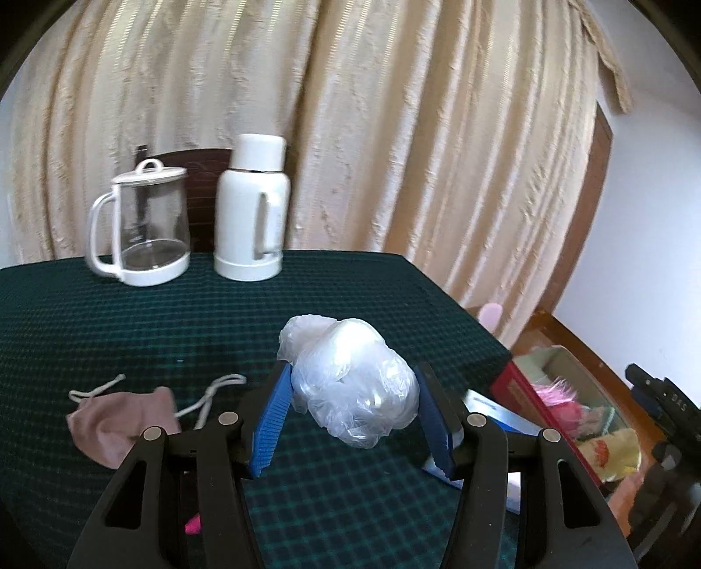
In three-dimensional space, how far apart are the surface at [553, 156] and the surface at [385, 249] in m?
Answer: 0.881 meters
How far are the surface at [261, 275] and the surface at [190, 137] from each other in m?
Answer: 0.428 meters
Which object, the surface at [190, 137] or the surface at [482, 242], has more distance to the camera?
Answer: The surface at [482, 242]
Please report the distance between the lens and the surface at [426, 148]. Give it in m.
Answer: 0.661 meters
Report the depth value at the surface at [261, 275]. Give it in m.
Answer: 0.443 meters
